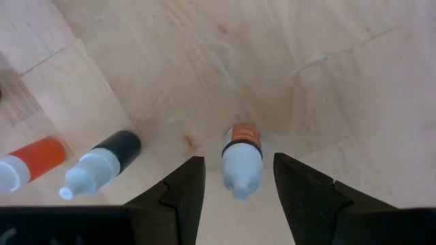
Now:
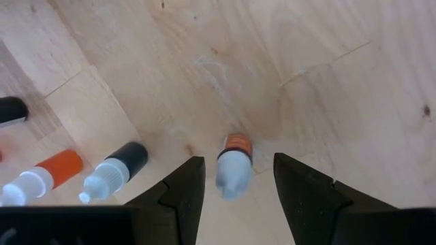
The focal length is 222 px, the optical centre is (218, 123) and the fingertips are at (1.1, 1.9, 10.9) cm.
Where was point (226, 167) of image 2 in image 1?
[234, 161]
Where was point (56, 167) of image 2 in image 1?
[33, 157]
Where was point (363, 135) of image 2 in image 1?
[379, 131]
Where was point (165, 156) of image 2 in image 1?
[162, 147]
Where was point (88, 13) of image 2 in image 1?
out of view
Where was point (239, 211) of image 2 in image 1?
[242, 209]
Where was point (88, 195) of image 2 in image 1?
[71, 190]
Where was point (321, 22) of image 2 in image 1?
[346, 0]
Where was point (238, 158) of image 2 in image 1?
[247, 151]
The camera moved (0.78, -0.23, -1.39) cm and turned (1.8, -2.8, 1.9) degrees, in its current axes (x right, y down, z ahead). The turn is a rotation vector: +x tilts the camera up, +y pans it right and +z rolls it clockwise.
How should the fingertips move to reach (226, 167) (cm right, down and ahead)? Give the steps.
Same point in image 1: (234, 161)
Lens distortion: small
Without the rotation = (234, 161) rotated by (-1.8, 2.8, -1.9) degrees = (246, 168)
Shift in x = 246 - 226 = 20 px
Pixels from centre = 246 - 218 = 28 px
Depth = (focal length * move right - pixels from centre * move ahead) / shift = (222 * 0.78 - 28 * (-1.39)) / 20 = (173.16 - (-38.92)) / 20 = 212.08 / 20 = 10.6 cm
Right of the camera = (x - centre x) * depth / focal length = (226 - 218) * 10.6 / 222 = 0.4 cm
Down from the camera = (y - centre y) * depth / focal length = (167 - 123) * 10.6 / 222 = 2.1 cm
From the fingertips = (right, down, depth) - fingertips = (0.4, 2.1, 10.6) - (1.1, 1.9, 10.9) = (-0.7, 0.2, -0.3) cm
If I closed now, would that point be between the fingertips? yes
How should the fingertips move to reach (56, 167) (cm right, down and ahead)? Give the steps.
Same point in image 1: (33, 157)
Lens distortion: small
Without the rotation = (33, 157) rotated by (-1.8, 2.8, -1.9) degrees = (51, 168)
Shift in x = 51 - 56 = -5 px, too small to triangulate
Estimated depth: about 13.7 cm
Right of the camera: about -10.2 cm
Down from the camera: about 2.8 cm
From the fingertips = (right, down, depth) - fingertips = (-10.2, 2.8, 13.7) - (1.1, 1.9, 10.9) = (-11.3, 0.9, 2.8) cm
If I closed now, would that point be between the fingertips? no
